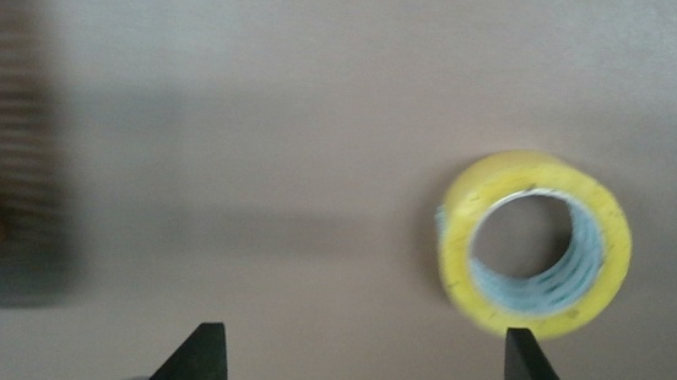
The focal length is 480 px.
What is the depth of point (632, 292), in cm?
32.9
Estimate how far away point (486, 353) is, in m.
0.342
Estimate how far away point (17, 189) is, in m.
0.327
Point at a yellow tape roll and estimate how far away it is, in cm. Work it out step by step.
Pixel: (554, 302)
Endpoints: (439, 244), (631, 244)
Span in the image = 631 - 439 = 192 px
Physical span ~ 11.1 cm
Depth = focal length * physical span / span in the image = 480 * 11.1 / 192 = 27.8 cm
